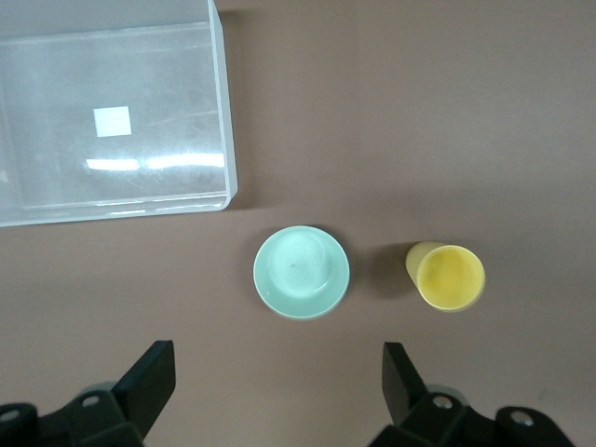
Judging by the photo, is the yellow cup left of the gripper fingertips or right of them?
Right.
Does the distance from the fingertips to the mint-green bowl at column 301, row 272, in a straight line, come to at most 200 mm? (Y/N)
N.
